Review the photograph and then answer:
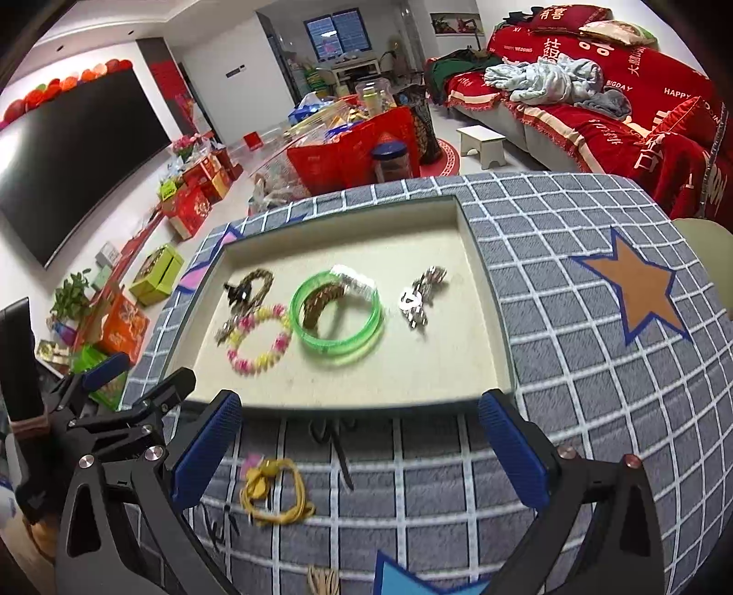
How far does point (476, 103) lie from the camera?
52.77 inches

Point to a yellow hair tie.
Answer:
(275,492)

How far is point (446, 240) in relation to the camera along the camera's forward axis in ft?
0.884

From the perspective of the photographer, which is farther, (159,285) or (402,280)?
(159,285)

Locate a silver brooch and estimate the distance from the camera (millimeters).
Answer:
(419,293), 227 millimeters

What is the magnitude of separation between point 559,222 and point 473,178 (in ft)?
0.446

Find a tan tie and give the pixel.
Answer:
[323,581]

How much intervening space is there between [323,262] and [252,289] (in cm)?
8.9

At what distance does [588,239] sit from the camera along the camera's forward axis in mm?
222

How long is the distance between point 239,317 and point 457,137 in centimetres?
216.7

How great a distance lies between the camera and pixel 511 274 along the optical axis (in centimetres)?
22.6

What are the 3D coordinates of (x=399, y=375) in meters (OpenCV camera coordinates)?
(0.029, 0.045, 0.198)

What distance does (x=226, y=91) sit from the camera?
300.9cm

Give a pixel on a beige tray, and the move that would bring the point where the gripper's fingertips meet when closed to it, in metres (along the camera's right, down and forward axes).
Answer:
(481, 284), offset (0.097, -0.059, 0.081)

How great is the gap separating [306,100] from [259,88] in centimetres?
378.7

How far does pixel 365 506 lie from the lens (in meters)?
0.149

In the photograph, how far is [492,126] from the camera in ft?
4.485

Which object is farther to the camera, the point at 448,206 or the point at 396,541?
the point at 448,206

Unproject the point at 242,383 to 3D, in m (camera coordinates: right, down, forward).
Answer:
(-0.103, 0.063, 0.230)

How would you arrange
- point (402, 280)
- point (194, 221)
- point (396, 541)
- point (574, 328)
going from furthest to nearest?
1. point (194, 221)
2. point (402, 280)
3. point (574, 328)
4. point (396, 541)

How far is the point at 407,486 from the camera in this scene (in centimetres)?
15.1

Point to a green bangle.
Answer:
[339, 316]

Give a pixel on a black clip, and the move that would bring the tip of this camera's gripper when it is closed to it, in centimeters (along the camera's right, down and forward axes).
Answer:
[238, 293], offset (-12.9, -5.8, 15.2)
